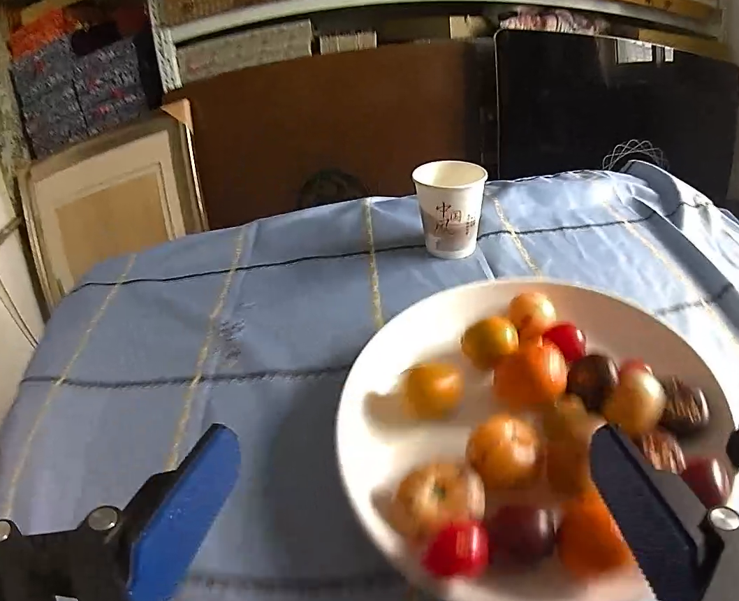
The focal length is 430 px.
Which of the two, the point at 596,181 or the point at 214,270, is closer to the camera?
the point at 214,270

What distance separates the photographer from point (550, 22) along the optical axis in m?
1.00

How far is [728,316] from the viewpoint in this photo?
11.77 inches

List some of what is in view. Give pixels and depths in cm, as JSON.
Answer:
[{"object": "white bowl", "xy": [364, 408], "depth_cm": 25.5}]

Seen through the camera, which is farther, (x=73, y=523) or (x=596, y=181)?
(x=596, y=181)

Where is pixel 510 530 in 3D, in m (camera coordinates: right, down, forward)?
(0.061, 0.104, 0.167)

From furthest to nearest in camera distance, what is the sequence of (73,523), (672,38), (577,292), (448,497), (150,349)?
(672,38) → (150,349) → (577,292) → (73,523) → (448,497)

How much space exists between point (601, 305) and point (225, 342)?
1.025 feet

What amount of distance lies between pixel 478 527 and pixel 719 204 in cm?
160.2

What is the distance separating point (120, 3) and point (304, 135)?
0.95 metres

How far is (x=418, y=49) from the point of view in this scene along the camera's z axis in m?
1.02

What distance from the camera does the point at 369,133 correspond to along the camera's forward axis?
3.746ft

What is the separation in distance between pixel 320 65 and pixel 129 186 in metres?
0.63

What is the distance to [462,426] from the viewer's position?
0.26m

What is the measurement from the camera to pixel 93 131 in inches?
42.81

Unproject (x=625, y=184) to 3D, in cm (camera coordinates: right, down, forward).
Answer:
(35.3, -16.6, 50.8)

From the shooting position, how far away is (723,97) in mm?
959

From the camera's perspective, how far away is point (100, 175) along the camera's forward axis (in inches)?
40.96
